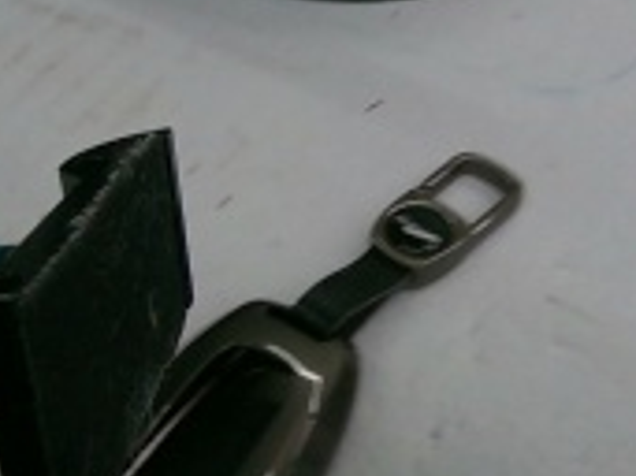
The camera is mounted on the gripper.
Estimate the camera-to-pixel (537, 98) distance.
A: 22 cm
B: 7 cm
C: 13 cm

A: 22 cm

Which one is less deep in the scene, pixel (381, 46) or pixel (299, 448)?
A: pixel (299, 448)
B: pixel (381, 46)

A: pixel (299, 448)

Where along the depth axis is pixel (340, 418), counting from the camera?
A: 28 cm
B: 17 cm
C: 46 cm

B: 17 cm

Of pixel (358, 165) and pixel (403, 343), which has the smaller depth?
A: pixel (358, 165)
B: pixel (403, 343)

B: pixel (403, 343)

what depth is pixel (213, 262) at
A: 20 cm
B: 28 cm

A: 20 cm

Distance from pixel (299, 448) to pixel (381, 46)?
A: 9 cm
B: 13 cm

B: 13 cm

